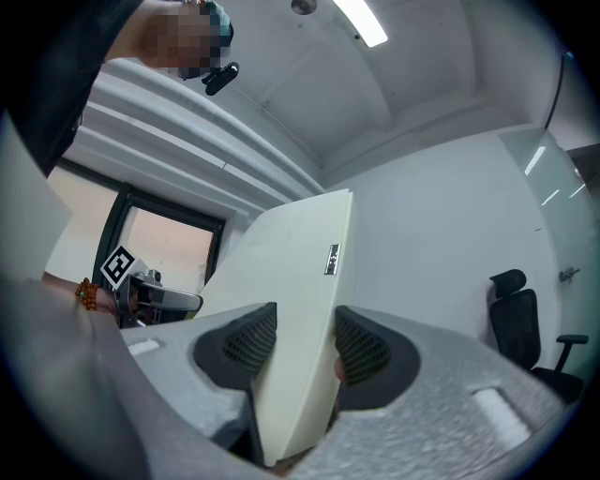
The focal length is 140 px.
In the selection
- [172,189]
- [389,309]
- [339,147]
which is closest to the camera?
[172,189]

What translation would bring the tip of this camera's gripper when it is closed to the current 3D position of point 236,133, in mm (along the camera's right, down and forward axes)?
(-391, -680, 609)

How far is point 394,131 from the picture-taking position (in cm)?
161.2

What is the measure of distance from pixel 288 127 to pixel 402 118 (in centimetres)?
181.6

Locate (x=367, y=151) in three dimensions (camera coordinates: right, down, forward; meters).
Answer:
(0.979, -1.264, 1.834)

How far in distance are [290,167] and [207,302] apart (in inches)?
41.20

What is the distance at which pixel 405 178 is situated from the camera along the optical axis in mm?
1286

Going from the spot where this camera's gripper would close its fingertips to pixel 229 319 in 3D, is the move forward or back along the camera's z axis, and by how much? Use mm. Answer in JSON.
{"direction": "back", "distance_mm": 33}

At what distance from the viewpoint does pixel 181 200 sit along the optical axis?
37.78 inches

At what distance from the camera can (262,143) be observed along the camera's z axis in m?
0.815

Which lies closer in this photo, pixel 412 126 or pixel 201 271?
pixel 201 271

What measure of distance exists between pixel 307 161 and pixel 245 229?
1588mm

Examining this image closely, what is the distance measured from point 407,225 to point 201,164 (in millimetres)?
1891

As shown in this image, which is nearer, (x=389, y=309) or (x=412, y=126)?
(x=389, y=309)

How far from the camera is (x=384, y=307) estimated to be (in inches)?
42.91

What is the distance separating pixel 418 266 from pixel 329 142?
2.241 metres

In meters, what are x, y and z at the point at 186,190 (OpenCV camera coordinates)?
(-0.876, -0.341, 0.874)

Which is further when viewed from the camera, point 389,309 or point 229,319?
point 389,309

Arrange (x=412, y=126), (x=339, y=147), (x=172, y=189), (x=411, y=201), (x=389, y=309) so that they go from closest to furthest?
1. (x=172, y=189)
2. (x=389, y=309)
3. (x=411, y=201)
4. (x=412, y=126)
5. (x=339, y=147)

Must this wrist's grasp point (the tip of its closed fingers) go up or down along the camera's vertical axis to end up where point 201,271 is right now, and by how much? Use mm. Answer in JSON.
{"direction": "down", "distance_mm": 269}

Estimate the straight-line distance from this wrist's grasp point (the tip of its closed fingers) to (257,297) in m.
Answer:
0.046

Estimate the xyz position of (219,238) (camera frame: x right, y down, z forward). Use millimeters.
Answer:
(-773, 28, 1233)

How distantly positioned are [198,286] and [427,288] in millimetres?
1964

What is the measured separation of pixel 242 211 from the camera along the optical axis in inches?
48.21

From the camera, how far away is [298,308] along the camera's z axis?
11.1 cm

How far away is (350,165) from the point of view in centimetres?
196.7

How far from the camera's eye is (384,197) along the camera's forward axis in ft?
4.606
